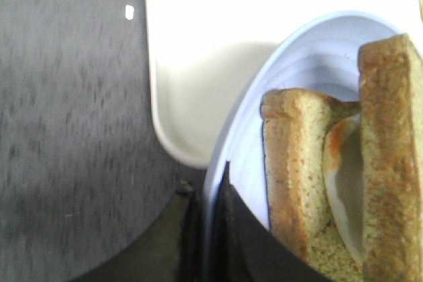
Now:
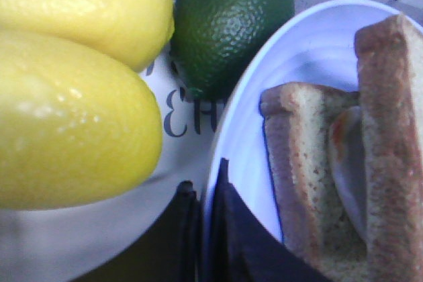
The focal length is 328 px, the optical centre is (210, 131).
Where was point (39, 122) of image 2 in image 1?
out of view
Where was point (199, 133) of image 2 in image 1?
out of view
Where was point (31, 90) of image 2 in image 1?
out of view
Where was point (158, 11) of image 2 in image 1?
out of view
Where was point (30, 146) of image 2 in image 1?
out of view
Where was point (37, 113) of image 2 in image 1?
out of view
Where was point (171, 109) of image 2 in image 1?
out of view
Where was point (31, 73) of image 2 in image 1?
out of view
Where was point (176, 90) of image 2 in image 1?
out of view
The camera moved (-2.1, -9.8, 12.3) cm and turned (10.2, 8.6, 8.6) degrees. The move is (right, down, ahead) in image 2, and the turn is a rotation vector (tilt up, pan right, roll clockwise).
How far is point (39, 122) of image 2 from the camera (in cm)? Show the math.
Match in image 1: out of view, so can't triangulate
Depth ≈ 8.9 cm
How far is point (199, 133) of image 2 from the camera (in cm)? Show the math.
Match in image 1: out of view, so can't triangulate
Depth ≈ 18.6 cm
